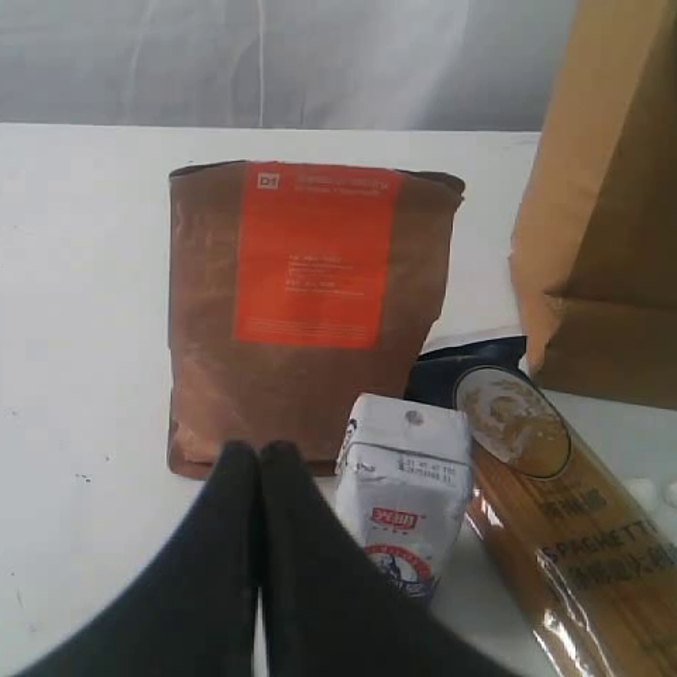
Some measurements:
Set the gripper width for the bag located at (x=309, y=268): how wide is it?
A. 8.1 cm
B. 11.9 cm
B

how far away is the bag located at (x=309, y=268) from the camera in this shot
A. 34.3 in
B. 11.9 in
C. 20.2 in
B

